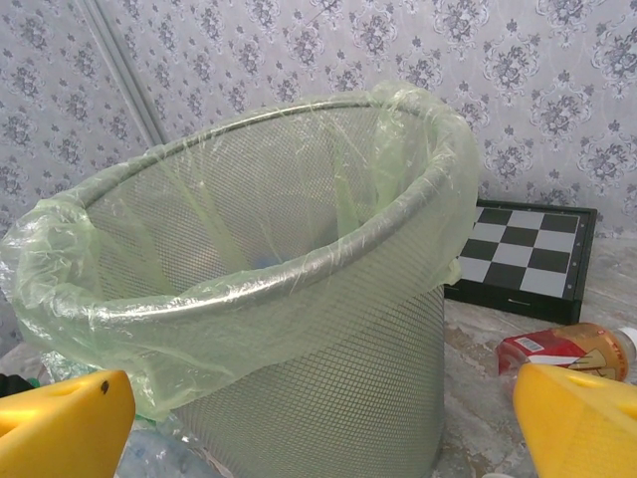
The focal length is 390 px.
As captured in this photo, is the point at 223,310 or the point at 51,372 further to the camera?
the point at 51,372

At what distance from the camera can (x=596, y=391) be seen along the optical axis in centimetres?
7.4

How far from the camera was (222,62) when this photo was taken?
689 mm

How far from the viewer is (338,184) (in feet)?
1.22

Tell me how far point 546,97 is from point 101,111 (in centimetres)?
78.8

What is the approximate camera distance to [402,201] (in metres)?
0.17

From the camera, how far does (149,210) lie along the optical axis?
1.068 ft

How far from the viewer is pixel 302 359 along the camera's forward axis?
18.4 cm

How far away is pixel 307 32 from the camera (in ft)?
1.91

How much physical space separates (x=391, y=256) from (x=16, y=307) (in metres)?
0.20

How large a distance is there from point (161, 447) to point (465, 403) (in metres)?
0.32

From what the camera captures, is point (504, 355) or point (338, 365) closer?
point (338, 365)

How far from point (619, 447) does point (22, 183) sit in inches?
33.50

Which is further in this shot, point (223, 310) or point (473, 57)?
point (473, 57)

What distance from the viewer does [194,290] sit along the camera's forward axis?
150 millimetres

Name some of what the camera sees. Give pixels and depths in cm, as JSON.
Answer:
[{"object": "chessboard", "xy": [522, 264], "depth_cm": 46.0}, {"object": "pale green liner", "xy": [289, 324], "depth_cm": 16.0}, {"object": "red-labelled bottle", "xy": [567, 349], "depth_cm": 33.3}]

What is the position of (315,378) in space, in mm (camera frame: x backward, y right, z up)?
(-194, -2, -70)

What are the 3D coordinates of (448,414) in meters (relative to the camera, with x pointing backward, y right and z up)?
(-0.374, 0.124, -0.170)
